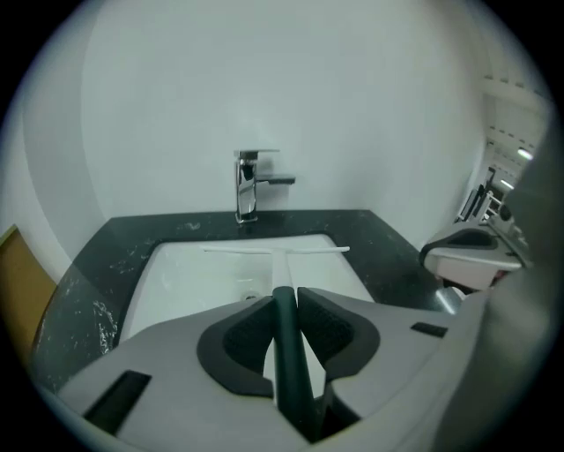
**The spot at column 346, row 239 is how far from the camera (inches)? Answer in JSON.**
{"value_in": 13.1}

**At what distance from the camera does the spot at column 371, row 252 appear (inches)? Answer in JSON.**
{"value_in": 12.0}

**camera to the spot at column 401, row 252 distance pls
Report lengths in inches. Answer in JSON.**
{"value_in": 12.6}

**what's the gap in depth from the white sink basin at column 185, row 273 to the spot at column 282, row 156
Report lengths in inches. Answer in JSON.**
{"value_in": 4.3}

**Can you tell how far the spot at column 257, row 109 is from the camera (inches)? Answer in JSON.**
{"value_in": 9.9}

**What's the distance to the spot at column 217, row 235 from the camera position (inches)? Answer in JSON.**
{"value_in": 11.4}

